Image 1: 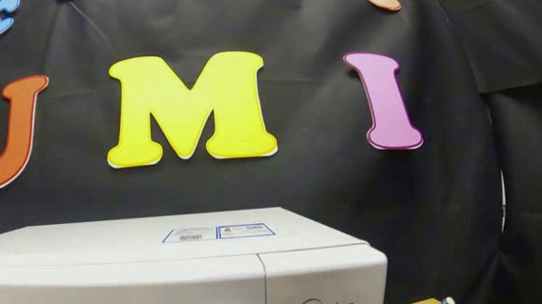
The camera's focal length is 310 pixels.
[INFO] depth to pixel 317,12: 29.9in
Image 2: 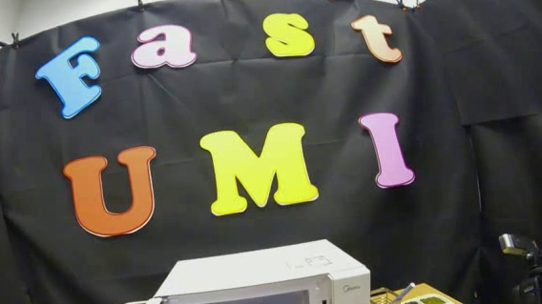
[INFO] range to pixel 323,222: 36.6in
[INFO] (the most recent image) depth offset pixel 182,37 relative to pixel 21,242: 11.9in
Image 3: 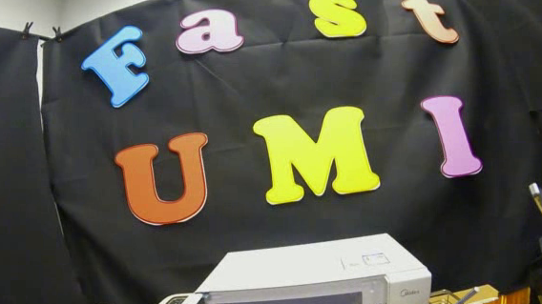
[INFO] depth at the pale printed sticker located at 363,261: 19.2in
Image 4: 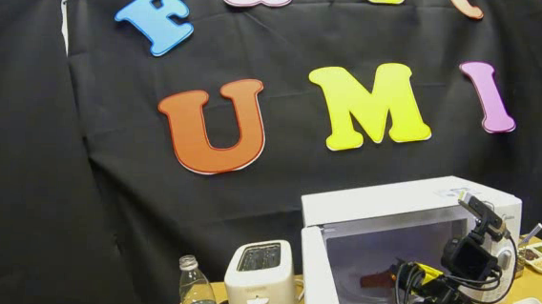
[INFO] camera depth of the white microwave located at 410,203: 19.2in
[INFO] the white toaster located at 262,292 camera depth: 17.5in
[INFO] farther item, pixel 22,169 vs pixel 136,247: pixel 136,247
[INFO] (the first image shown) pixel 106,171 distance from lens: 21.0in
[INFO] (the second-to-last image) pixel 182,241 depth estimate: 32.9in
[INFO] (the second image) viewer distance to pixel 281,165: 38.0in
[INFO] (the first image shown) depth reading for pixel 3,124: 19.0in
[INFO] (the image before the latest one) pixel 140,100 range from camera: 36.3in
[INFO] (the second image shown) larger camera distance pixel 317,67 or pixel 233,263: pixel 317,67
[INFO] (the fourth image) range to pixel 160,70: 34.1in
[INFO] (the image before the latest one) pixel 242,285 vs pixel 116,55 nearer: pixel 242,285
